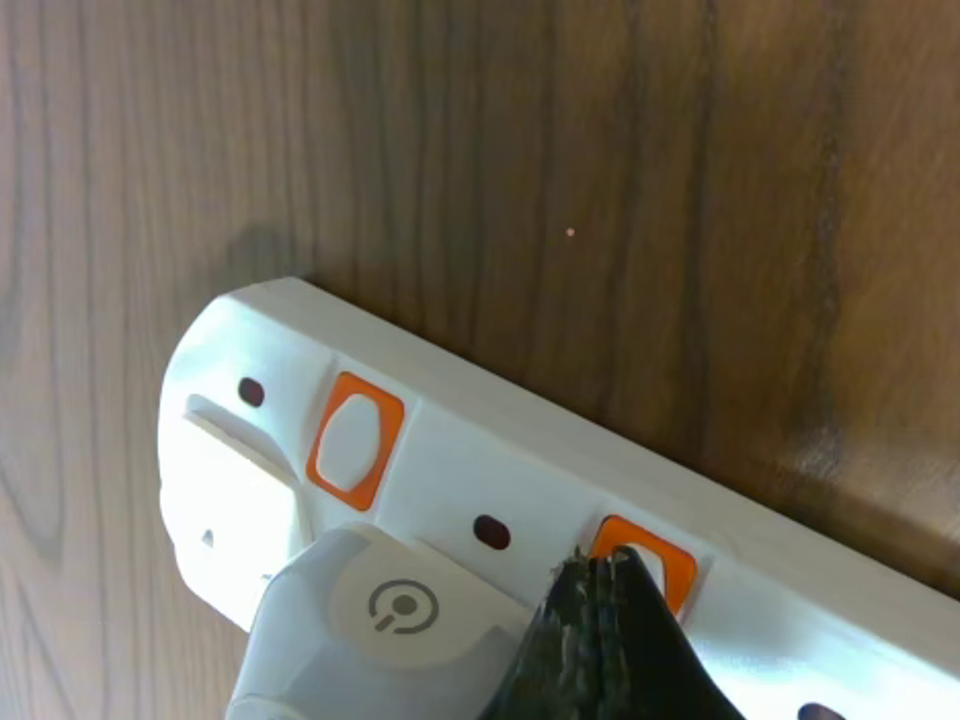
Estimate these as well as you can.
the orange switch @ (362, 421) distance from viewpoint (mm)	117
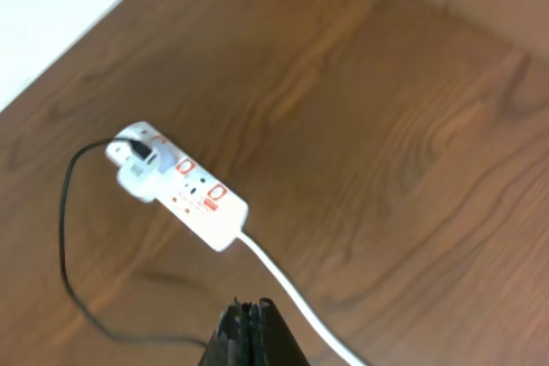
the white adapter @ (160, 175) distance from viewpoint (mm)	421
